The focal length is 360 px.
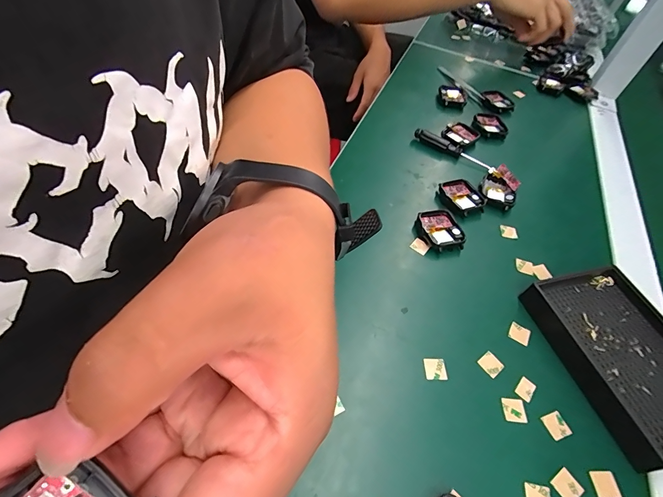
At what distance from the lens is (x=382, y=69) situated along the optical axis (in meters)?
0.780

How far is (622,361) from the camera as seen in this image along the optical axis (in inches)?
10.38

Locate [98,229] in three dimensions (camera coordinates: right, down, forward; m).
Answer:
(-0.114, -0.009, 0.174)

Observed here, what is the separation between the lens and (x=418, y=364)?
262mm

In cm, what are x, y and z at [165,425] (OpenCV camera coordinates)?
(-5.6, 6.0, 12.0)

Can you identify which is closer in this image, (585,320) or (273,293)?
(273,293)

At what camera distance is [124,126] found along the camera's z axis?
0.163m

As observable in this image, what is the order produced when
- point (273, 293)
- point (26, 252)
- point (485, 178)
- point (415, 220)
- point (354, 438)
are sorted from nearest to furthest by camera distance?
1. point (273, 293)
2. point (26, 252)
3. point (354, 438)
4. point (415, 220)
5. point (485, 178)

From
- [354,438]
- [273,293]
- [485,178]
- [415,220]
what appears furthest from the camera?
[485,178]

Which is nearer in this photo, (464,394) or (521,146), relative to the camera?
(464,394)

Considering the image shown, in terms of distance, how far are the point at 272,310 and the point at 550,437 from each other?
0.239 meters

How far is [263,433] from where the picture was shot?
0.101 m

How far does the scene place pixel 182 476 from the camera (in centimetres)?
10.9

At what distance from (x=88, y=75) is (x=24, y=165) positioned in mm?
43

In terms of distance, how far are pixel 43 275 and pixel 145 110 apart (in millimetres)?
91

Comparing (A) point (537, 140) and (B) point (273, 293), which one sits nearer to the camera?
(B) point (273, 293)

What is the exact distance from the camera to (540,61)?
0.625m

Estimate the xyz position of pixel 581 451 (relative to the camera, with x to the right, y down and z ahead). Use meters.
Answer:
(0.166, 0.134, 0.236)

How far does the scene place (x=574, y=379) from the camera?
26.6cm

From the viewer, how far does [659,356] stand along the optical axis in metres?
0.271

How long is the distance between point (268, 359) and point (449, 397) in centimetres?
19.1

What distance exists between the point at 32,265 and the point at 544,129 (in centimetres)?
55.8

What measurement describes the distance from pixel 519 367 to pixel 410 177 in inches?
8.70
